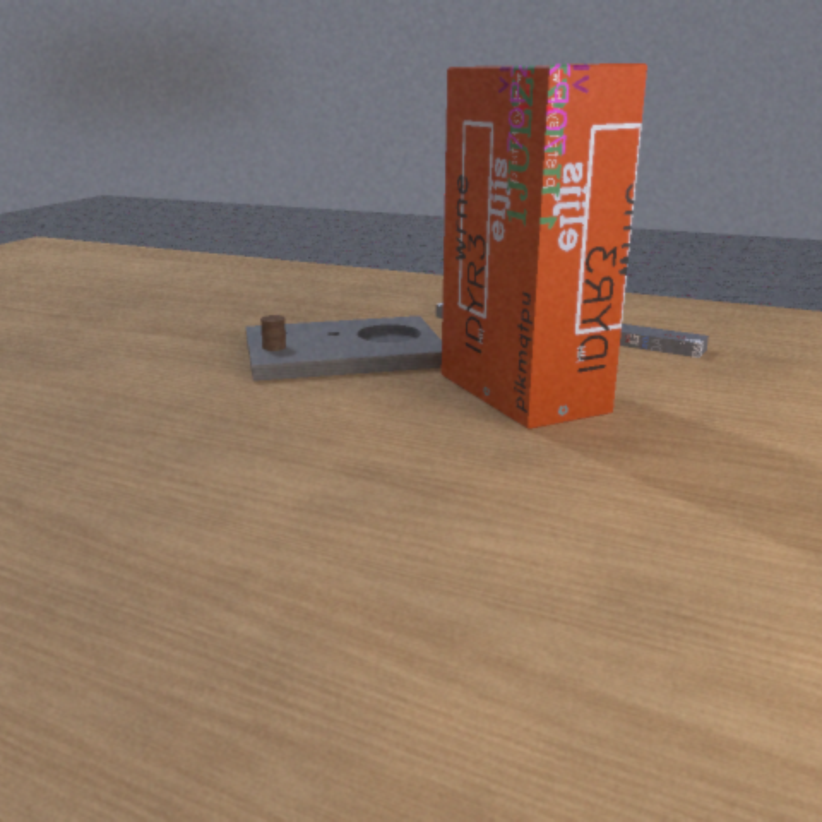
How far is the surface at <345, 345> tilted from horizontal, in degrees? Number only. 1
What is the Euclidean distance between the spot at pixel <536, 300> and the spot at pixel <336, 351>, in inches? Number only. 4.8
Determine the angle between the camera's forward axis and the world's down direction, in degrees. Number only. 68
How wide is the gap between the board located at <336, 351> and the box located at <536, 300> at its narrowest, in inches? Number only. 0.4
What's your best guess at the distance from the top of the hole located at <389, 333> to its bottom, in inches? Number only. 0.2
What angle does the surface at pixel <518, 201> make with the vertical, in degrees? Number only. 0
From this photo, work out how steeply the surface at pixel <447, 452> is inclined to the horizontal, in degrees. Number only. 0
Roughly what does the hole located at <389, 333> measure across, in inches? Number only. 1.3
